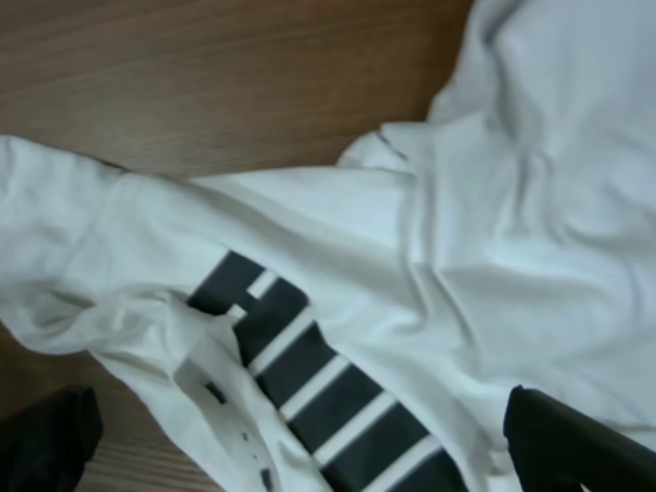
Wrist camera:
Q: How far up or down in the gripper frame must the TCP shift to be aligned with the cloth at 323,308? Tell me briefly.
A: It's 0.05 m down.
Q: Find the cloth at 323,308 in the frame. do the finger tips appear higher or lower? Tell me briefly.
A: In the frame, the finger tips appear lower than the cloth at 323,308.
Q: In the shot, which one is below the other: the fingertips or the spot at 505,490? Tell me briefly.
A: In the shot, the spot at 505,490 is below the fingertips.
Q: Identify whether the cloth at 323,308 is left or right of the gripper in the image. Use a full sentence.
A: With the gripper as reference, the cloth at 323,308 sits to the right.
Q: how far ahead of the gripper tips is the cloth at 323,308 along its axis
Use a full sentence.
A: Ignoring sideways offset, the cloth at 323,308 is ahead of the fingertips along the gripper's axis by 0.12 m.
